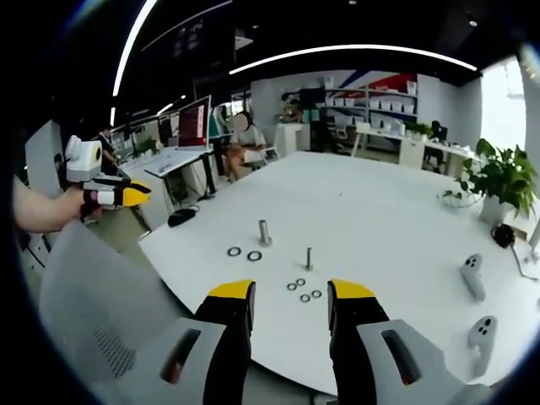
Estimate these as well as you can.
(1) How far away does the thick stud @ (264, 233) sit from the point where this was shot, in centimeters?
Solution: 41.0 centimeters.
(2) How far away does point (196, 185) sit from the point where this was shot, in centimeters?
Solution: 215.3 centimeters.
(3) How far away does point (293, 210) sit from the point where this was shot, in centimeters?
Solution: 56.4 centimeters.
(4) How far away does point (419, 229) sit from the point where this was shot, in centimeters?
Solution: 41.4 centimeters.
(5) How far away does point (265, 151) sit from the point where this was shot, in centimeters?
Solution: 243.1 centimeters.
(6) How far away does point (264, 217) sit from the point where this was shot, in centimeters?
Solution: 54.1 centimeters.
